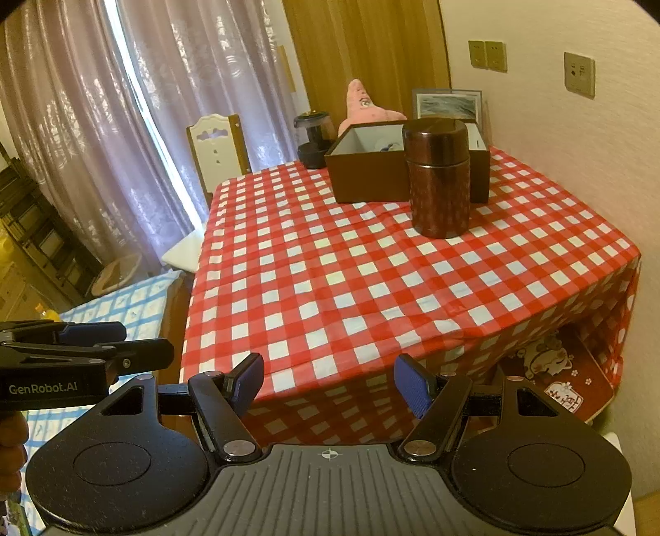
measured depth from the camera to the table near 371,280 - 18.7 inches
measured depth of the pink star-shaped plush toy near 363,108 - 31.3 inches
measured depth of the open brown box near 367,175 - 24.0 inches
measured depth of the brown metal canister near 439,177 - 17.3 inches
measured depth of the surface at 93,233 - 68.5 inches
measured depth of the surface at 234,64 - 51.4 inches
